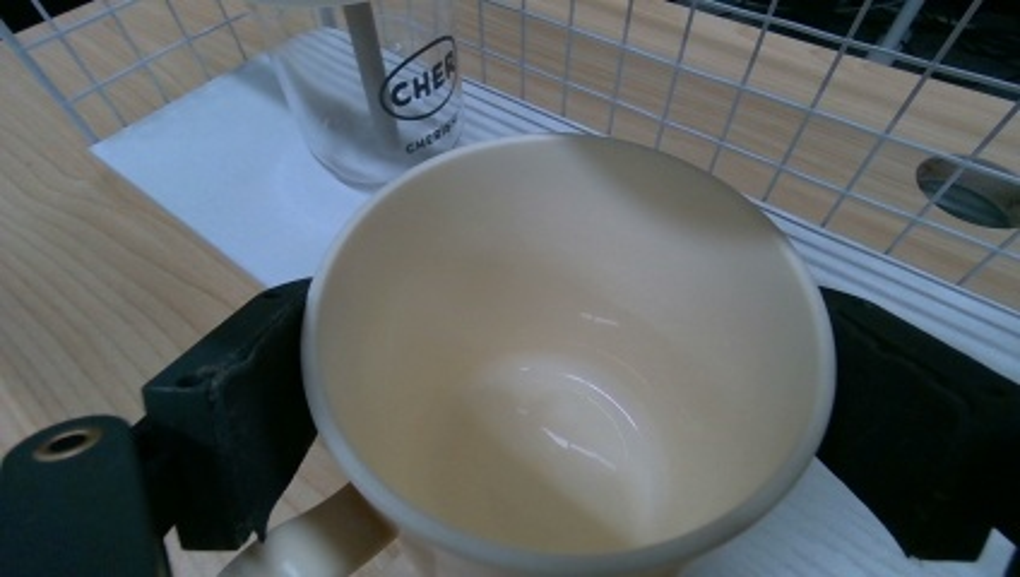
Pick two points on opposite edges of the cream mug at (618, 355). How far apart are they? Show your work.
Real size ≈ 7.9 cm
Edge pixels: (304, 355), (833, 355)
Size in pixels = 833 - 304 = 529 px
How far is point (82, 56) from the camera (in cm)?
33.6
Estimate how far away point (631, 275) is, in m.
0.122
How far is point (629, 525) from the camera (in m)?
0.116
